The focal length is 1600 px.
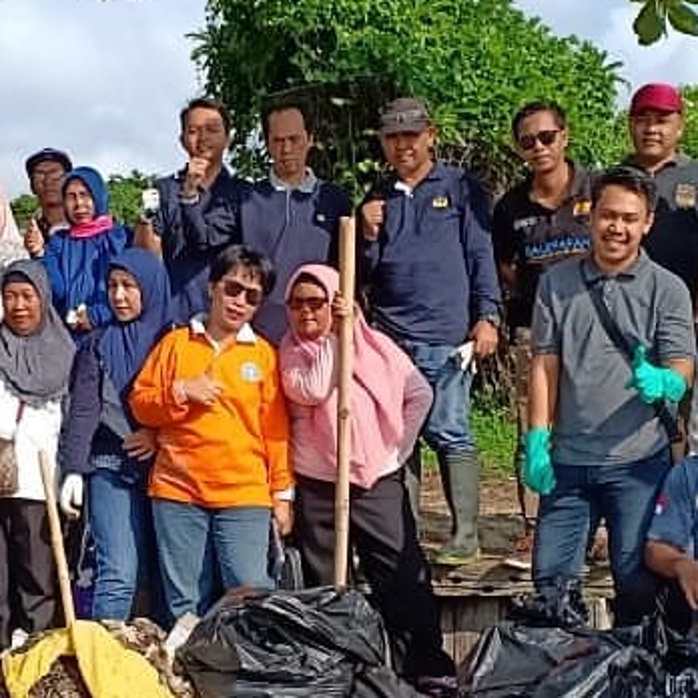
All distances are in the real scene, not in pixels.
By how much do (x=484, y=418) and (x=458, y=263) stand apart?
5021mm

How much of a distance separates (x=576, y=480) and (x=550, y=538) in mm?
216

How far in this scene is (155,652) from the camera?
16.3 feet

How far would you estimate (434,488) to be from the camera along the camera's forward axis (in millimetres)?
8823

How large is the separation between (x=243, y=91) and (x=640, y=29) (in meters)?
6.18

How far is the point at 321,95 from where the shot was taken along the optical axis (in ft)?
36.5

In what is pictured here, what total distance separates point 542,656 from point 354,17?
266 inches

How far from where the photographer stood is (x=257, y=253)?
5.64 meters

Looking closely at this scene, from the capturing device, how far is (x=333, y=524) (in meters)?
5.64

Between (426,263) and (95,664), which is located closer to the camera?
(95,664)

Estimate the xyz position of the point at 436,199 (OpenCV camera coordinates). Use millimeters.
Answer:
(322, -558, 6117)

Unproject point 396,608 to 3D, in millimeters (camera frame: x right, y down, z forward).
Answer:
(166, 924, 5709)

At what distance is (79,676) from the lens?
15.8 ft

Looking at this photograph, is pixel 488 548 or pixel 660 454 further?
pixel 488 548

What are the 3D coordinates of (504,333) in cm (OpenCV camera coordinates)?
(69, -6, 734)

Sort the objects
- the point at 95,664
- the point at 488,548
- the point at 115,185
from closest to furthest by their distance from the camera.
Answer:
the point at 95,664 < the point at 488,548 < the point at 115,185

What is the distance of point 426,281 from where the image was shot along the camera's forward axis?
19.8 ft

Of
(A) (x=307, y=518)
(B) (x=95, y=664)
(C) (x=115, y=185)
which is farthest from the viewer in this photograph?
(C) (x=115, y=185)

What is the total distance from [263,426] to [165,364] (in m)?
0.40

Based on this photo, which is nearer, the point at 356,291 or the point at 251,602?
the point at 251,602

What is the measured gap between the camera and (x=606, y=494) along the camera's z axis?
5.48 m

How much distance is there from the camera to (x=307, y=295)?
5.53 m

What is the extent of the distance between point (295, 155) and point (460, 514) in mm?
1539
